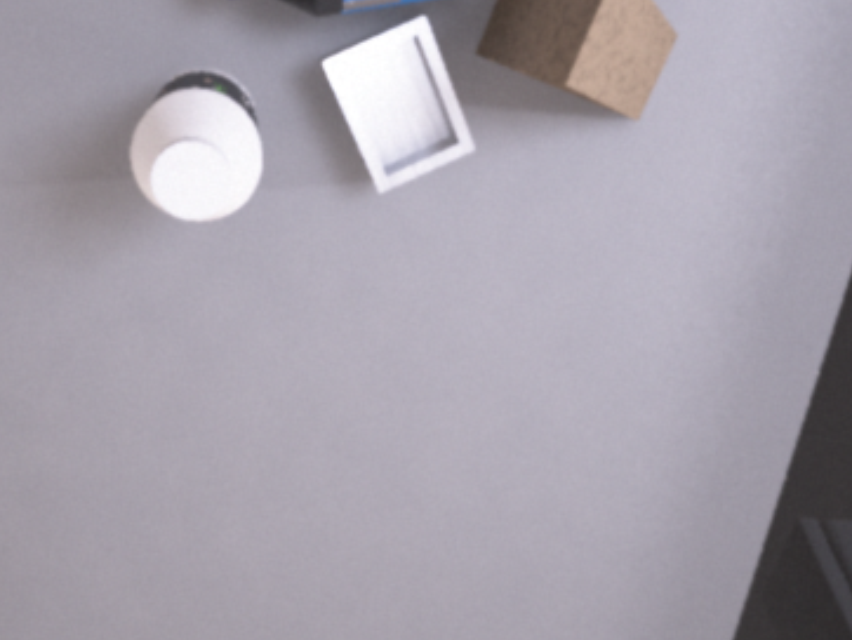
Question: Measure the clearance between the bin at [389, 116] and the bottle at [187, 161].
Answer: 42 mm

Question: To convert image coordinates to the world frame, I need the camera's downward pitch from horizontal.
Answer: 66°

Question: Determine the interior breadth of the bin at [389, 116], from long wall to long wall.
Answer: 43 mm

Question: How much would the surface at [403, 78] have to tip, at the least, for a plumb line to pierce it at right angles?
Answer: 0°

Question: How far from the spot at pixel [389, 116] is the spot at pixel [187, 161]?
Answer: 174 mm

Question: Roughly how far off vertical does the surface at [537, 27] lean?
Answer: 0°

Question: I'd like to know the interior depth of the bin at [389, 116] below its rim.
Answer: 23 mm

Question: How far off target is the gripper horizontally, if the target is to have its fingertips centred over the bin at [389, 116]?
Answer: 66 mm

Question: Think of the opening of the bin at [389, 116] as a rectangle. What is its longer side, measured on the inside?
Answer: 61 mm

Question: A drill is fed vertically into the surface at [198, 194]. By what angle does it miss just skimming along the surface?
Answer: 90°

